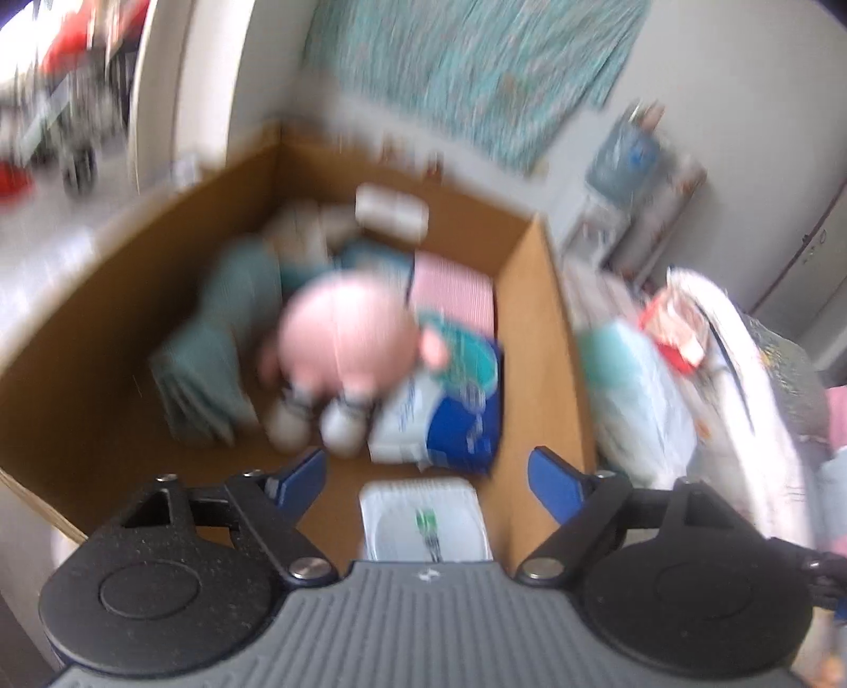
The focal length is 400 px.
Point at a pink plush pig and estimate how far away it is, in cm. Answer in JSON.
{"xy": [348, 340], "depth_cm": 25.4}
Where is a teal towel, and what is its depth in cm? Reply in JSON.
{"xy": [492, 72], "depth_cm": 149.2}
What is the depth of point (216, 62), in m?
1.071
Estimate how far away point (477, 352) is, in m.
0.310
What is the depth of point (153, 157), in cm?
128.9
